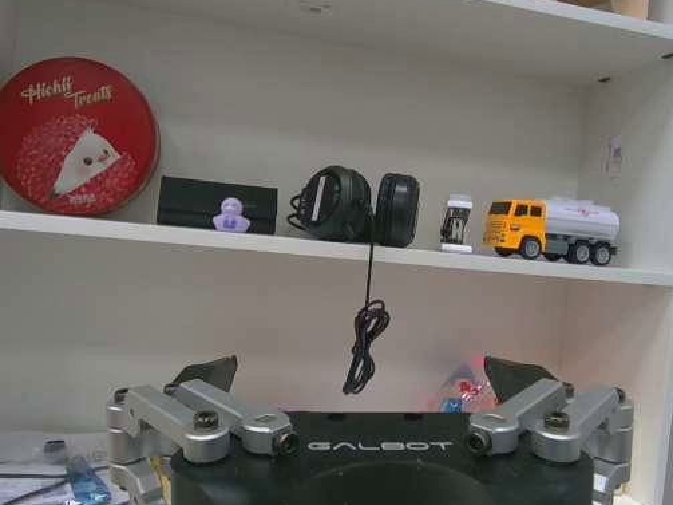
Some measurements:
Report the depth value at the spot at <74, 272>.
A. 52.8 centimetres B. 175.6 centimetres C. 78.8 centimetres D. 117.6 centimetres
C. 78.8 centimetres

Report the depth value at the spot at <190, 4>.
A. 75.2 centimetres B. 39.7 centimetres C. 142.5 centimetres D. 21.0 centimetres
A. 75.2 centimetres

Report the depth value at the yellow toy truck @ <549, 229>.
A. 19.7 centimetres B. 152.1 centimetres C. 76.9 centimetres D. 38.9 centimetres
C. 76.9 centimetres

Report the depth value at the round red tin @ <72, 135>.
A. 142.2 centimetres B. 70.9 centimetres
B. 70.9 centimetres

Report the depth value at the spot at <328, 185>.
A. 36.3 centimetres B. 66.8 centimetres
B. 66.8 centimetres

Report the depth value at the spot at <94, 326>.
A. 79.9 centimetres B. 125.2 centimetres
A. 79.9 centimetres

